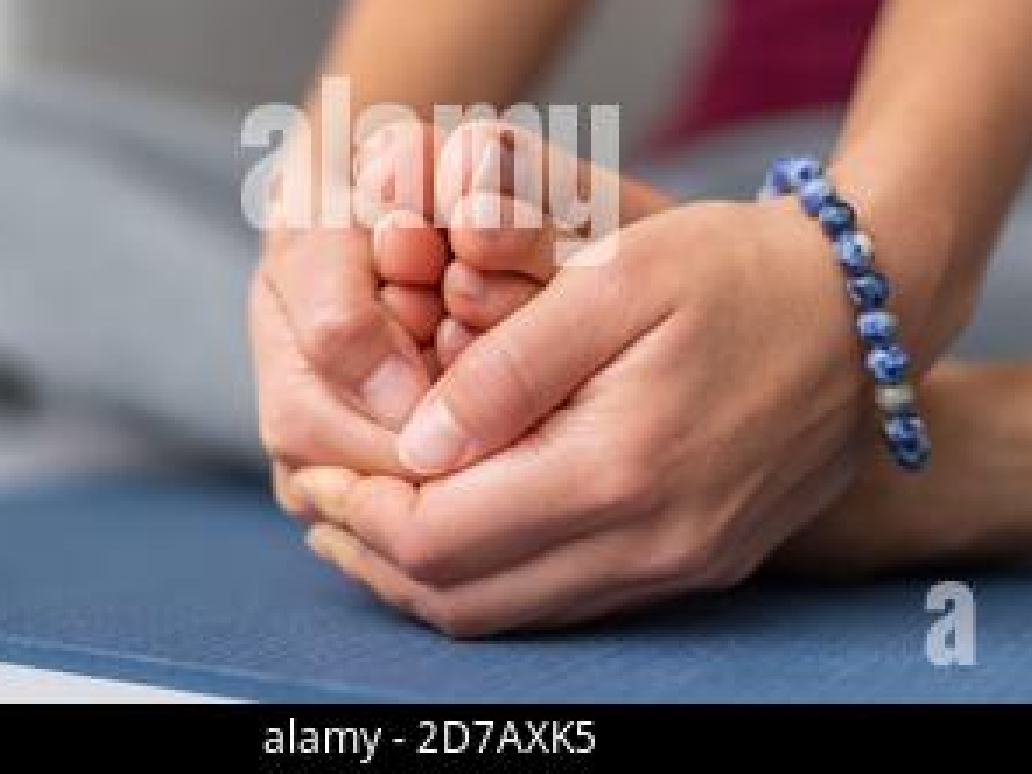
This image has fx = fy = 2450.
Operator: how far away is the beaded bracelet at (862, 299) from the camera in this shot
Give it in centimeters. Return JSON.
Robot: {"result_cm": 51.0}
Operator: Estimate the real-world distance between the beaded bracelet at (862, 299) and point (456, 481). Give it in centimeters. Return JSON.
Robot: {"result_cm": 9.3}
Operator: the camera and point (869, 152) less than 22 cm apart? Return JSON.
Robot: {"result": false}
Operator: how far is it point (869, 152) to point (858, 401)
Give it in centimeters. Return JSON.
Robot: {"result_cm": 5.5}
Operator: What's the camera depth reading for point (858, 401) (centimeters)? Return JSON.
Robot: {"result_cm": 52.1}
